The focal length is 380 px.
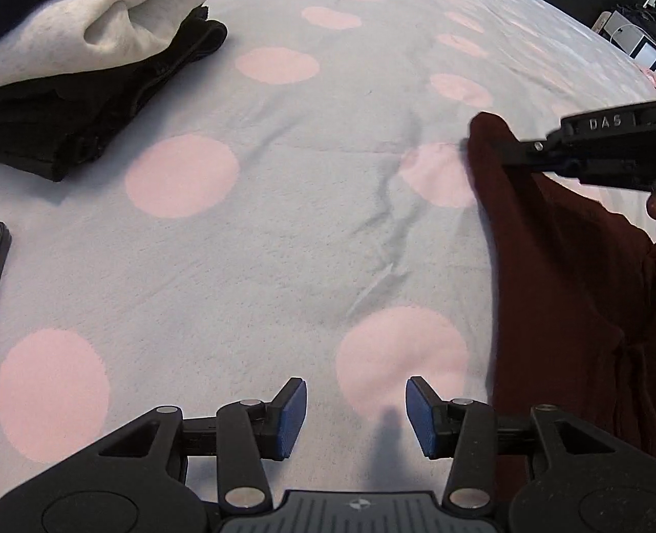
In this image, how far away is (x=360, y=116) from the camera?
28.5 centimetres

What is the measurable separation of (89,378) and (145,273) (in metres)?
0.063

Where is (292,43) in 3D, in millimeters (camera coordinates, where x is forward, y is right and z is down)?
(333, -39, -222)

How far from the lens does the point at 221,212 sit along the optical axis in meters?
0.215

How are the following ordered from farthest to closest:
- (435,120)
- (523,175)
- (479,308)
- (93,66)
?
(435,120)
(523,175)
(479,308)
(93,66)

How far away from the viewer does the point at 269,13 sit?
0.369 m

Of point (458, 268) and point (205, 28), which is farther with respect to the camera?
point (205, 28)

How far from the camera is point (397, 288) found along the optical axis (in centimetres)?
21.2

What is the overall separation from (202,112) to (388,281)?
18.1 cm

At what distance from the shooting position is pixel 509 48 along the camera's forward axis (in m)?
0.490

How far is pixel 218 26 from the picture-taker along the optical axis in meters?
0.278

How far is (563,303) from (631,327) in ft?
0.298

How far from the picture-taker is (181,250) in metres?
0.198

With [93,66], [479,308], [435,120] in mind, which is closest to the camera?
[93,66]

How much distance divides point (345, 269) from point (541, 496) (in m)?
0.169

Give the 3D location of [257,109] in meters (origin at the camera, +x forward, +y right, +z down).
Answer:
(0.267, -0.054, -0.118)

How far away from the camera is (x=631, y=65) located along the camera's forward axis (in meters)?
0.907

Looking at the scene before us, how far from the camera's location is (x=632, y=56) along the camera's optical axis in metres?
1.128

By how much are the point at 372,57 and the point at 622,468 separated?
0.390 m

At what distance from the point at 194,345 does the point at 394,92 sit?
0.269 m

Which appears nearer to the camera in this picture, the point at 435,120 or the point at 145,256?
the point at 145,256

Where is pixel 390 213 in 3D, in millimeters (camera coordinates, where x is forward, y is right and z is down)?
(239, 39, -34)

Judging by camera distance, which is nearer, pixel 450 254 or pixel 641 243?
pixel 450 254
